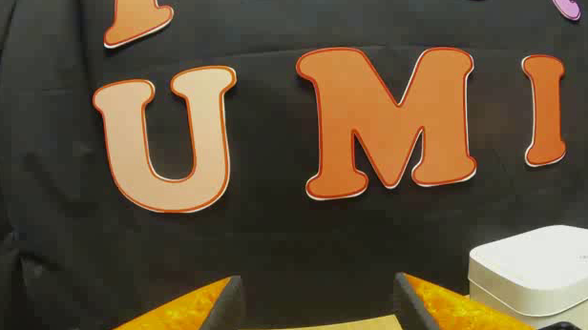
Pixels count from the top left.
### How much distance separates the camera from the surface at [88, 226]? Answer in a sentence.
I'd estimate 59.4 cm.

### Camera distance of the surface at [166, 117]? Answer in a sentence.
The surface at [166, 117] sits about 57.7 cm away.

### Find the depth of the surface at [318, 298]. Tell me briefly.
About 60.0 cm.

### What's the range from the camera to the surface at [146, 43]? Tell me briefly.
56.0 cm or so.

